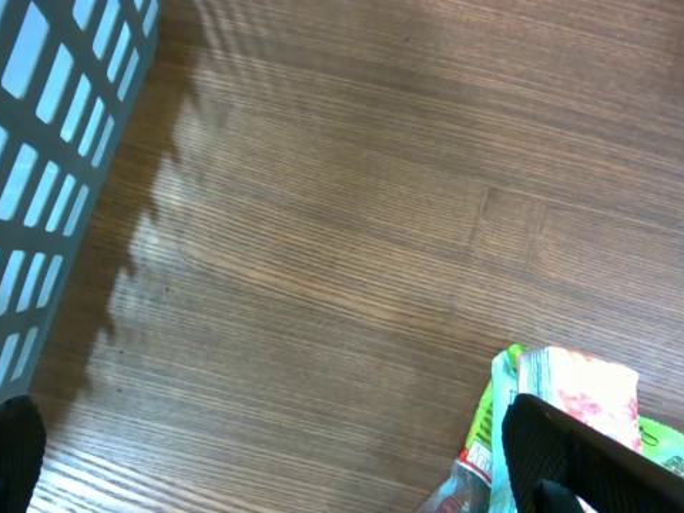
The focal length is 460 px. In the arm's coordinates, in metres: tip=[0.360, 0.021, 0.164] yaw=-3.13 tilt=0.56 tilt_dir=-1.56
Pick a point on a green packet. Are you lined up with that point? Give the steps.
Green packet: at (671, 449)
Where the gripper would land: (274, 346)
Gap right in the picture ≈ 0.218 m
Gap up in the picture ≈ -0.054 m
Picture right, in the arm's axes = (cos(yaw), sin(yaw)) = (cos(-3.13), sin(-3.13)) = (-1.000, -0.012)
Picture up, in the arm's axes = (-sin(yaw), cos(yaw)) = (0.012, -1.000)
Move = gap right × picture right + gap up × picture up = 0.218 × (-1.000, -0.012) + (-0.054) × (0.012, -1.000) = (-0.219, 0.051) m
Target = tip + move = (0.360, 0.021) + (-0.219, 0.051) = (0.141, 0.072) m
Length of the move = √((-0.219)² + 0.051²) = 0.225 m
Lined up (within 0.02 m)? 0.225 ≥ 0.02, so no
